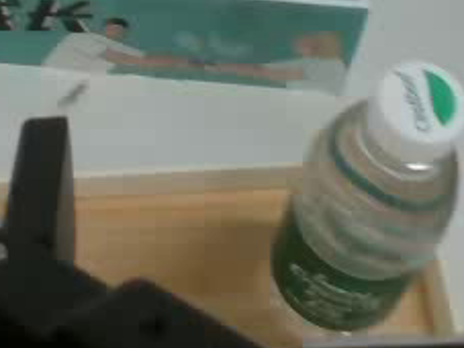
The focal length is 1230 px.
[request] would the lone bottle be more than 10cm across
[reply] No
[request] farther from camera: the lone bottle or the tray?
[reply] Of the lone bottle and the tray, the one with the larger depth is the tray.
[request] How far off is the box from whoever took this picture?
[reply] The box has a depth from the camera of 59.9cm.
